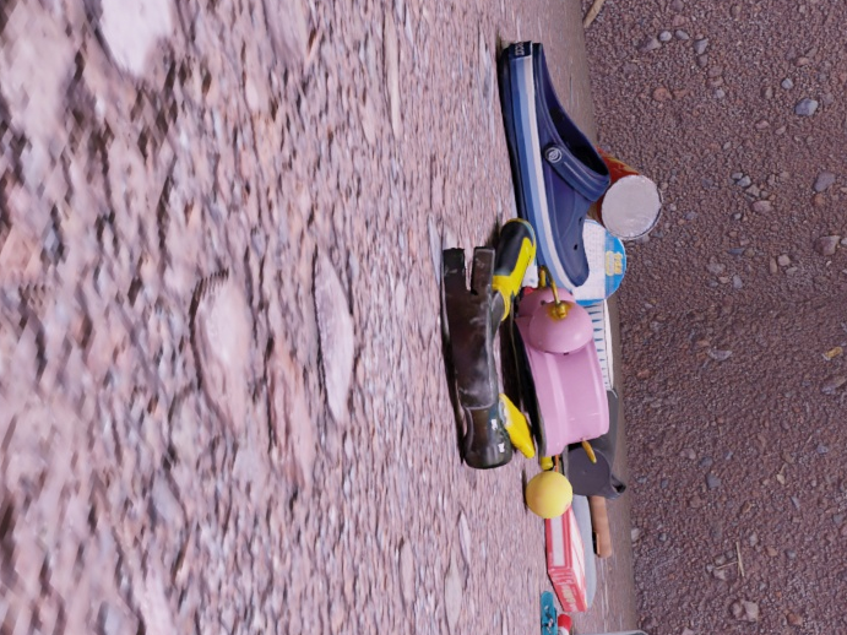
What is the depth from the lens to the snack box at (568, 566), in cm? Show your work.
Opposite edges: (568, 507), (580, 612)
Real size across the view ≈ 10.8 cm
Apparent size = √((580 − 568)² + (612 − 507)²) = 106 px
Focal length ≈ 1120 px
Depth = focal length × real size ÷ apparent size = 1120 × 10.8 ÷ 106 = 114.1 cm
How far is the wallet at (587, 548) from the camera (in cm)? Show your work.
Opposite edges: (576, 496), (592, 604)
Real size across the view ≈ 12.7 cm
Apparent size = √((592 − 576)² + (604 − 496)²) = 109 px
Depth = focal length × real size ÷ apparent size = 1120 × 12.7 ÷ 109 = 130.5 cm
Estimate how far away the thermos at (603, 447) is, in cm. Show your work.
Opposite edges: (606, 391), (615, 498)
Real size across the view ≈ 12.8 cm
Apparent size = √((615 − 606)² + (498 − 391)²) = 107 px
Depth = focal length × real size ÷ apparent size = 1120 × 12.8 ÷ 107 = 134.0 cm
